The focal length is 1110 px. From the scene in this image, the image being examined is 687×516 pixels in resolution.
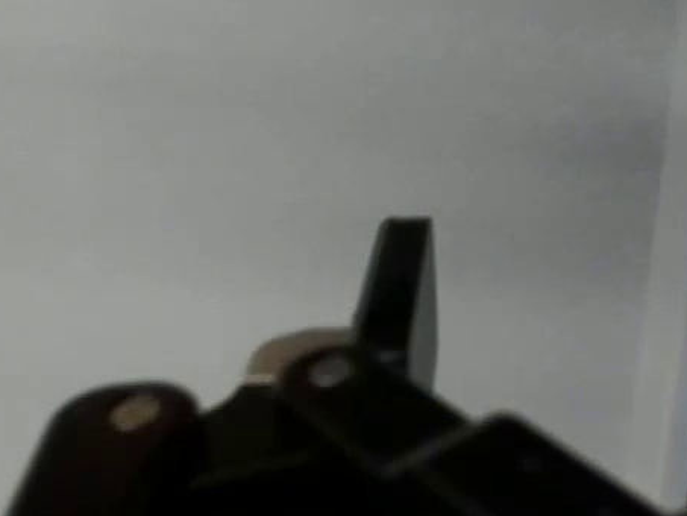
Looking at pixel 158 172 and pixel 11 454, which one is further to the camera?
pixel 11 454

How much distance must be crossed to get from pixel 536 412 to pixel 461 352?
0.034 meters

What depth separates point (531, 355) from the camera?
0.370m

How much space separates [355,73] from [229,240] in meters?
0.074

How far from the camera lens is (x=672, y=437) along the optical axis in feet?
1.187

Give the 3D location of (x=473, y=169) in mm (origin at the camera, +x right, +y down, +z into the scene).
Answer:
(40, -27, 341)

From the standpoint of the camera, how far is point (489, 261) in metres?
0.356

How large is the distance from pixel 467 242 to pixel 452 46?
66 millimetres

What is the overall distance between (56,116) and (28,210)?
0.121ft

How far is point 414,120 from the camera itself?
33.7 centimetres

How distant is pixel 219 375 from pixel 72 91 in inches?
4.29

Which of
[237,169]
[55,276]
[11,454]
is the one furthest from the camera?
[11,454]

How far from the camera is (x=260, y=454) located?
0.376ft

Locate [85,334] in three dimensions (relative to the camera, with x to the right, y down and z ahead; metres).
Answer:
(-0.086, 0.025, 0.403)

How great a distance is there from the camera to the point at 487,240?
0.352m

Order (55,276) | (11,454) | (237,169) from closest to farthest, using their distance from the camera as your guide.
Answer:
(237,169)
(55,276)
(11,454)

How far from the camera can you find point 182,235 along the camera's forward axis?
375 mm

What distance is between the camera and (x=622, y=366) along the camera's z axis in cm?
36.4

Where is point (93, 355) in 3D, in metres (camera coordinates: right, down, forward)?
(-0.084, 0.032, 0.407)

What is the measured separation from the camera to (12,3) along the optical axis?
1.143 feet

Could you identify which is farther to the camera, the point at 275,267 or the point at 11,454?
the point at 11,454

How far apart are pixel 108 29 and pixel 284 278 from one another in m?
0.097

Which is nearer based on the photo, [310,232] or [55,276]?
[310,232]
